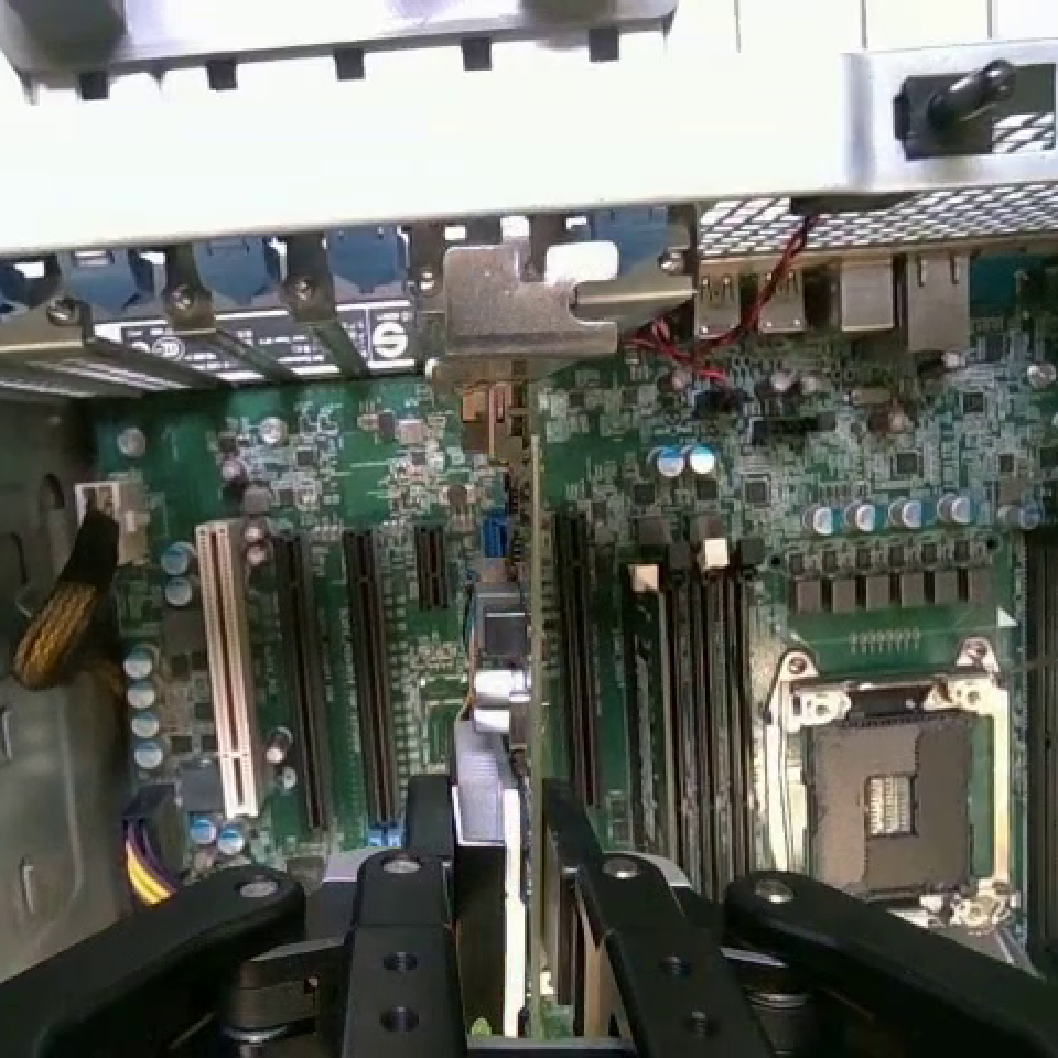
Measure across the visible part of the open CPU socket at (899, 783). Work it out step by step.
Physical size ≈ 7.9 cm
Endpoints: (759, 783), (1010, 783)
Apparent size = 1010 - 759 = 251 px
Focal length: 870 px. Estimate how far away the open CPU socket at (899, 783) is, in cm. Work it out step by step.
Distance from the camera = focal length · physical size / apparent size = 870 · 7.9 / 251 = 27.4 cm
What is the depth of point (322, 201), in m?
0.101
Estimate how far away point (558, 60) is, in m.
0.267
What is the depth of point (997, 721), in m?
0.264
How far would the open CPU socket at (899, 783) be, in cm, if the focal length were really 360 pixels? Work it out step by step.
Distance from the camera = focal length · physical size / apparent size = 360 · 7.9 / 251 = 11.3 cm
